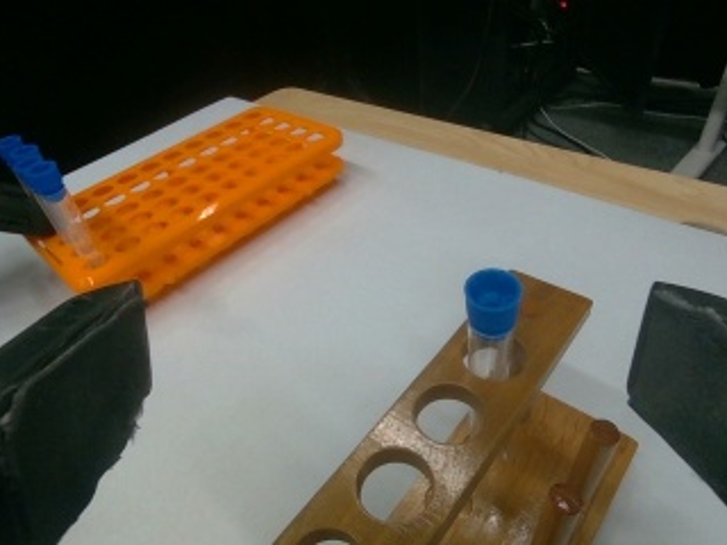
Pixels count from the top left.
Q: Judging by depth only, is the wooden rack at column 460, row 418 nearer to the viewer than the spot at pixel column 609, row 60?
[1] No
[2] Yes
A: [2]
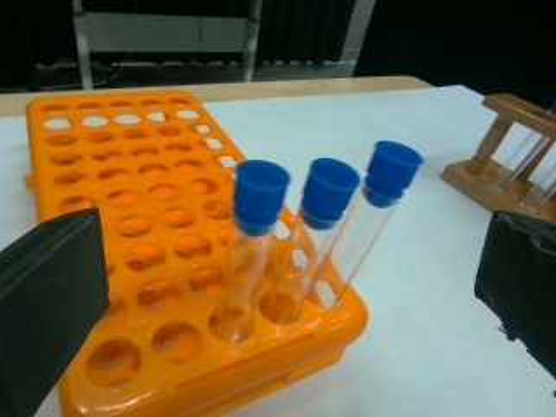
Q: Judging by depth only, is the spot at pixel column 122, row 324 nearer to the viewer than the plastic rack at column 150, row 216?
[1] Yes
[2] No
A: [1]
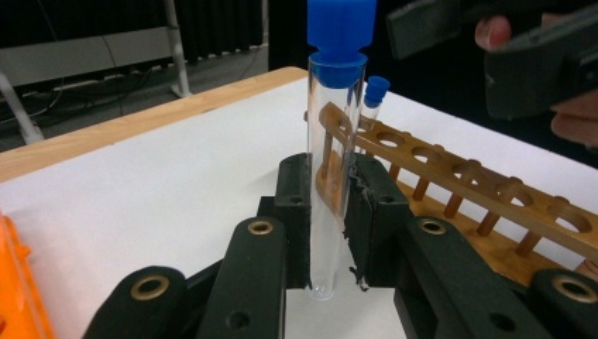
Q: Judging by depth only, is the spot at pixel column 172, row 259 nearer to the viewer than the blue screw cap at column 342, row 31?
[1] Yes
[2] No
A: [2]
